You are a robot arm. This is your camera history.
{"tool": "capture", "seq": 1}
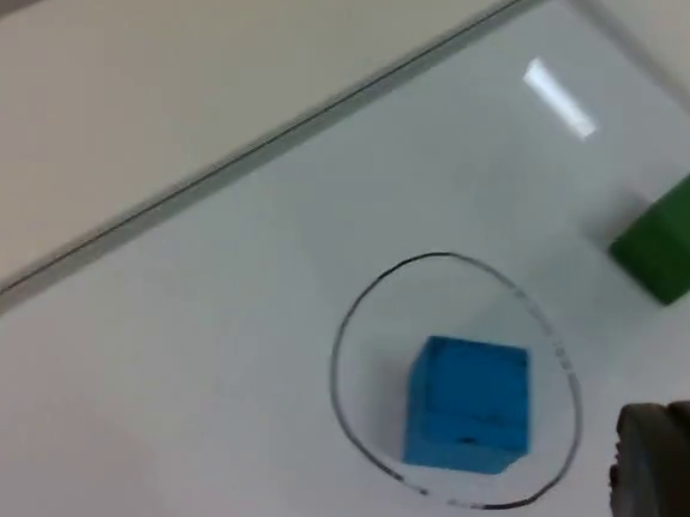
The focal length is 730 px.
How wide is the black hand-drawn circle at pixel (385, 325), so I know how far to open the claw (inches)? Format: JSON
{"estimate_in": 5.5}
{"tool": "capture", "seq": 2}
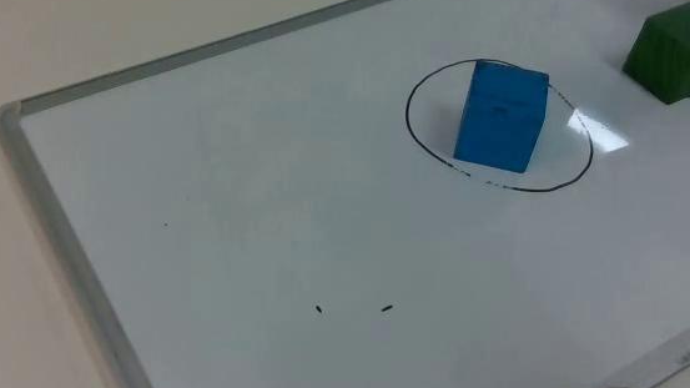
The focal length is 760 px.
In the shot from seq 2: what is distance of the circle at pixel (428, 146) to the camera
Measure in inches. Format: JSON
{"estimate_in": 21.5}
